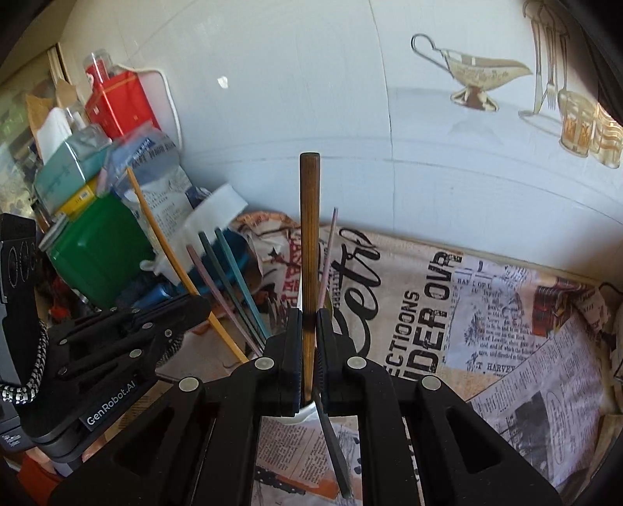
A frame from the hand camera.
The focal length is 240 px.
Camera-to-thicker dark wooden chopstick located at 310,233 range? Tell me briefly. I'd estimate 9.0 centimetres.
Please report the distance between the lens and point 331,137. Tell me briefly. Close to 27.6 centimetres.
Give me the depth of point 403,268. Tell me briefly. Estimated at 35.5 centimetres.
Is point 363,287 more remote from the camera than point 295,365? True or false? True
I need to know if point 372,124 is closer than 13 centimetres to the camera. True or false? False
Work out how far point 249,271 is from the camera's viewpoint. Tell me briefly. It's about 39.4 centimetres away.
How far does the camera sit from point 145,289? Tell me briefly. Point 145,289 sits about 36.3 centimetres away.
